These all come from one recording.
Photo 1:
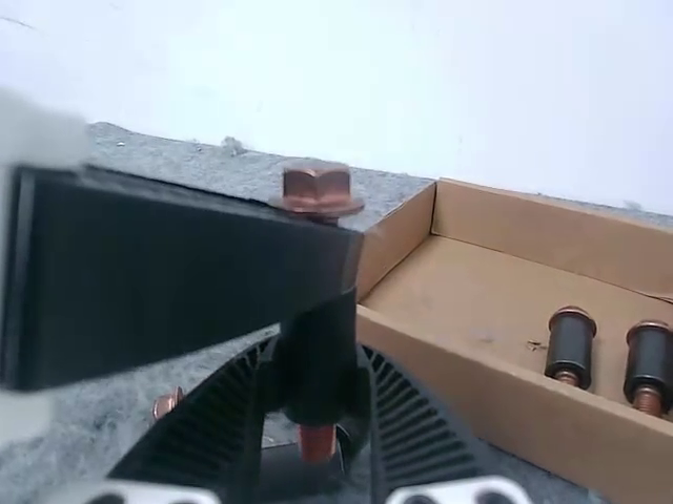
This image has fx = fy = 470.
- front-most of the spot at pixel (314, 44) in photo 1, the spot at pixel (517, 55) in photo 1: the spot at pixel (517, 55) in photo 1
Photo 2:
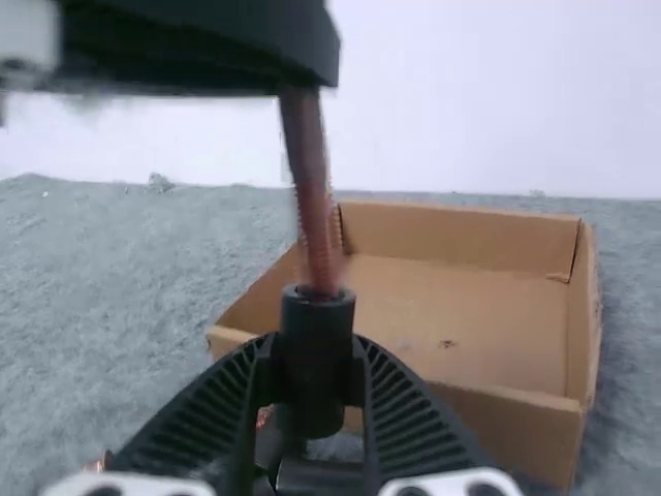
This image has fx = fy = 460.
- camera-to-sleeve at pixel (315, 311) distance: 0.11 meters
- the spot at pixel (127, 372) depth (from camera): 0.25 meters
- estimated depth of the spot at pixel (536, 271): 0.28 meters
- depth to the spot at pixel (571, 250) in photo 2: 0.27 meters
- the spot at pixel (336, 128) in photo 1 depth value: 0.47 meters
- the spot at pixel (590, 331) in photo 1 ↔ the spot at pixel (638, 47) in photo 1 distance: 0.23 meters
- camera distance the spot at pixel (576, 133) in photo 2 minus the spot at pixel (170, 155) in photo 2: -0.15 meters
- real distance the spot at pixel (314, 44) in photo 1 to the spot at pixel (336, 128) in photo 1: 0.08 meters
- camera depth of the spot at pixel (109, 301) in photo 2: 0.32 meters
